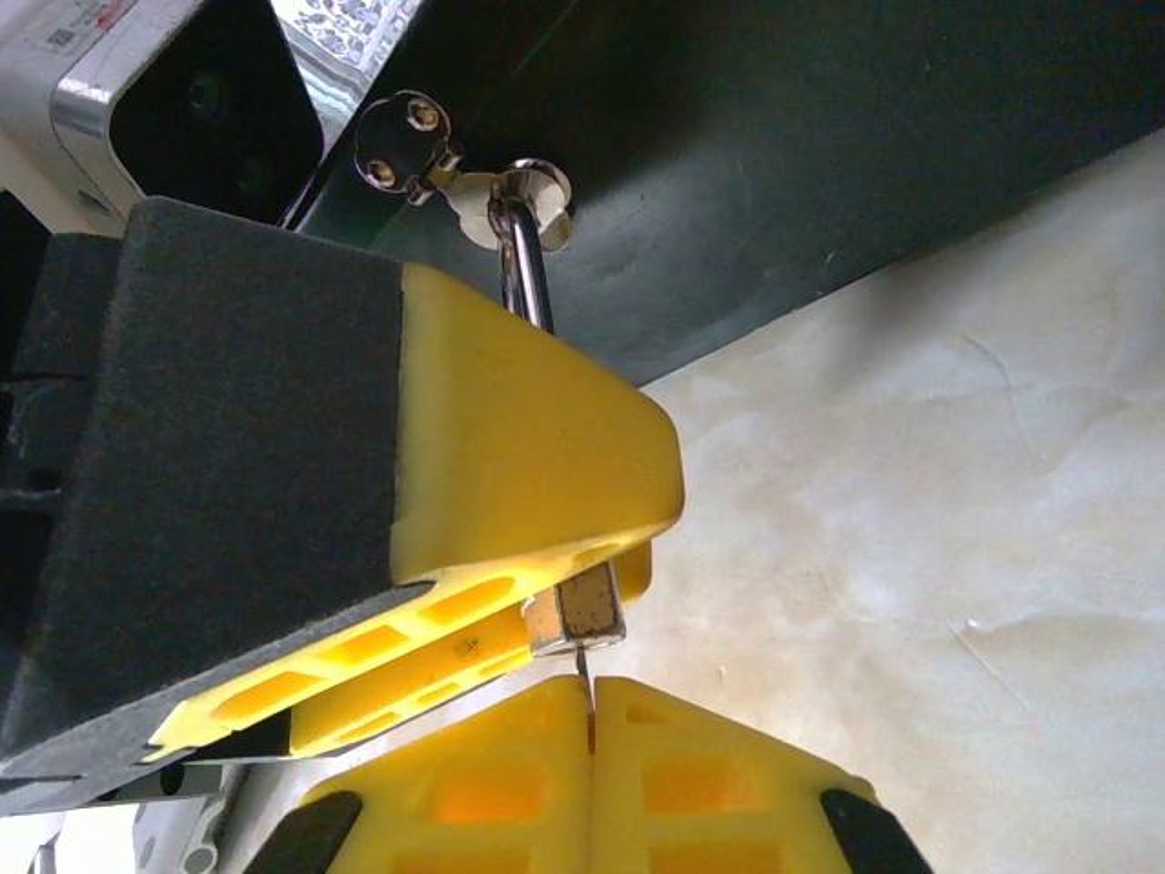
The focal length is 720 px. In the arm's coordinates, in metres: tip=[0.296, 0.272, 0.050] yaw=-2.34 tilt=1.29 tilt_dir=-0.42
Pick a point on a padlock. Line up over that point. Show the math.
Padlock: pixel (579, 610)
Where the gripper would land: (587, 715)
Gap right in the picture ≈ 0.011 m
Gap up in the picture ≈ 0.008 m
Picture right, in the arm's axes = (cos(yaw), sin(yaw)) = (cos(-2.34), sin(-2.34)) = (-0.696, -0.718)
Picture up, in the arm's axes = (-sin(yaw), cos(yaw)) = (0.718, -0.696)
Move = gap right × picture right + gap up × picture up = 0.011 × (-0.696, -0.718) + 0.008 × (0.718, -0.696) = (-0.002, -0.013) m
Goal = tip + move = (0.296, 0.272) + (-0.002, -0.013) = (0.294, 0.259) m
Distance to move = √((-0.002)² + (-0.013)²) = 0.013 m
Already lined up (within 0.02 m)? 0.013 < 0.02, so yes
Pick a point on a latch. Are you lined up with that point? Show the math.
Latch: pixel (525, 192)
Where the gripper would land: (587, 715)
Gap right in the picture ≈ 0.010 m (measured parallel to the ground, though from here the point appears left of the landing spot)
Gap up in the picture ≈ 0.088 m
Picture right, in the arm's axes = (cos(yaw), sin(yaw)) = (cos(-2.34), sin(-2.34)) = (-0.696, -0.718)
Picture up, in the arm's axes = (-sin(yaw), cos(yaw)) = (0.718, -0.696)
Move = gap right × picture right + gap up × picture up = 0.010 × (-0.696, -0.718) + 0.088 × (0.718, -0.696) = (0.056, -0.068) m
Goal = tip + move = (0.296, 0.272) + (0.056, -0.068) = (0.352, 0.204) m
Distance to move = √(0.056² + (-0.068)²) = 0.088 m
Lined up (within 0.02 m)? 0.088 ≥ 0.02, so no
